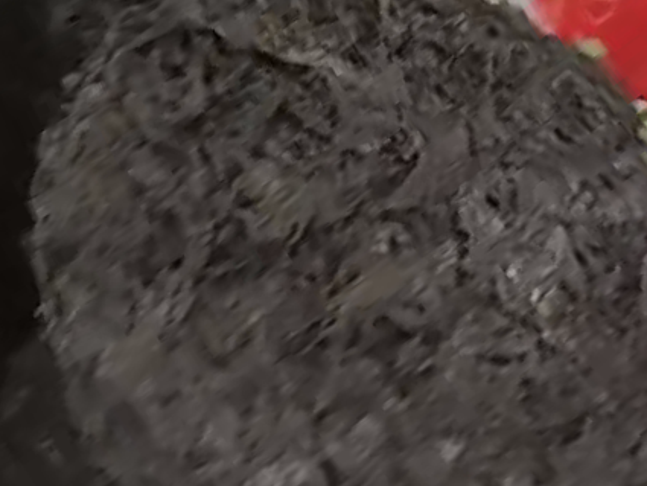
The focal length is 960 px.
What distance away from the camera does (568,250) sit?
0.970ft

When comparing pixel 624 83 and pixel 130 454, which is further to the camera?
pixel 624 83

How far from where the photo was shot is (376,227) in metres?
0.284

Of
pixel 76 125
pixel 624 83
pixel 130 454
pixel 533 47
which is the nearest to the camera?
pixel 130 454

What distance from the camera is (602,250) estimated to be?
0.984 ft

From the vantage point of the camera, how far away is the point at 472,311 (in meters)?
0.287

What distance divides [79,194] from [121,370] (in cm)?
5.0

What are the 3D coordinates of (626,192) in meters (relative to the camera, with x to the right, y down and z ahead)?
(0.090, -0.015, 0.310)

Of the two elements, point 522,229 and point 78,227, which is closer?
point 78,227

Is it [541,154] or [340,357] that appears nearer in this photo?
[340,357]

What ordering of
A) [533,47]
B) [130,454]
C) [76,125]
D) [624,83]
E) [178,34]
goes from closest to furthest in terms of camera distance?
[130,454]
[76,125]
[178,34]
[533,47]
[624,83]

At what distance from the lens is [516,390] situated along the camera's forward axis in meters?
0.281

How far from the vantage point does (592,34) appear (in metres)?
0.661

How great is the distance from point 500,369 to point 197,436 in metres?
0.090

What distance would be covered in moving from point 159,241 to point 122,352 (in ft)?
0.114

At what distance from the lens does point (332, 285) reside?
272 millimetres

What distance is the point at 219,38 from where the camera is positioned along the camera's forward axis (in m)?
0.289

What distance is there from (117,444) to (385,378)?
3.00 inches

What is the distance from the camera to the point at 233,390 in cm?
25.3

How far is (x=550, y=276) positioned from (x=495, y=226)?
0.069 ft

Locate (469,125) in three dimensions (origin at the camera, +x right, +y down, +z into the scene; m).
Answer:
(0.044, -0.036, 0.308)

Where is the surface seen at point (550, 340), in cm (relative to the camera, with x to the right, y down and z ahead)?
(6.4, 2.8, 29.1)

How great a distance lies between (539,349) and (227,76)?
0.119 meters
